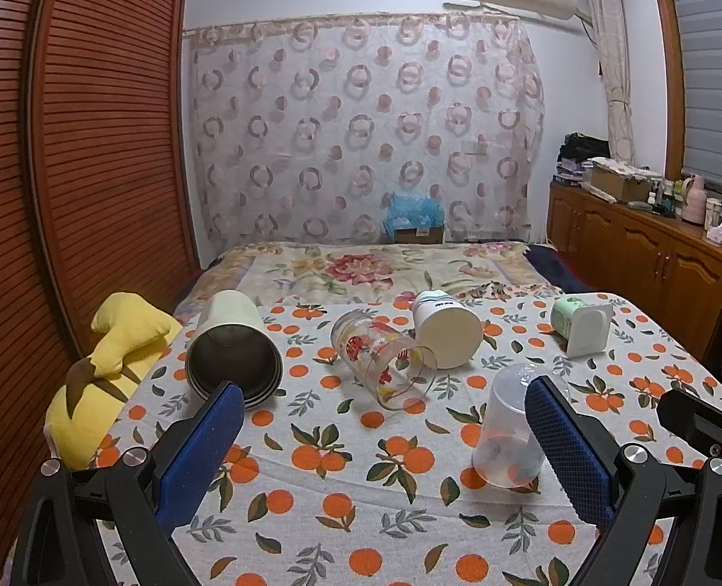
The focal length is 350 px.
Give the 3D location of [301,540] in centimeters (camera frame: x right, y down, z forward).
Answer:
(-4.3, 16.8, 19.1)

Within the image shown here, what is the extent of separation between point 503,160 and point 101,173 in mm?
2148

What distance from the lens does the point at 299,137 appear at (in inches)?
78.96

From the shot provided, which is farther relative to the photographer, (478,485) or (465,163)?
(465,163)

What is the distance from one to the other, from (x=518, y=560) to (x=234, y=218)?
235.8 centimetres

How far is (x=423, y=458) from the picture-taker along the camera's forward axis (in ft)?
0.838

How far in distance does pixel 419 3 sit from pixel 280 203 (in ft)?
5.301

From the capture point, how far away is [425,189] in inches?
84.66

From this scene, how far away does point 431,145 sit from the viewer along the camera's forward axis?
203.2 cm

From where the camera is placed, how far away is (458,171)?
2083mm

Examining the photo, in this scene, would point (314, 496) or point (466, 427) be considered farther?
point (466, 427)

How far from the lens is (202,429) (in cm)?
8.5

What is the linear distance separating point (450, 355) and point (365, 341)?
98 mm

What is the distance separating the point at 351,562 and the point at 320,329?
302 millimetres

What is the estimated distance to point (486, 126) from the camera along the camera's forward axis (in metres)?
1.935

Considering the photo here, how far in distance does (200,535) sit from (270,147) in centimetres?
218.5

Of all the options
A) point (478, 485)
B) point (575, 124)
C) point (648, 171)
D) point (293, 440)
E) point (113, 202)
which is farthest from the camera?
point (575, 124)

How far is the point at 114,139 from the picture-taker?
761mm

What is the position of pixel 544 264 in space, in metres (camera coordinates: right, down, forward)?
(0.768, -0.119, 1.321)

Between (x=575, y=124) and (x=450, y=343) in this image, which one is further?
(x=575, y=124)

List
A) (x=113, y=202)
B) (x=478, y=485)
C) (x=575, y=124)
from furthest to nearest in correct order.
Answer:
(x=575, y=124)
(x=113, y=202)
(x=478, y=485)

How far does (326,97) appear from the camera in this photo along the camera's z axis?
1904mm

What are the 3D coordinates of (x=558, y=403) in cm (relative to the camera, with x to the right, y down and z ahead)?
(5.7, 3.3, 8.6)
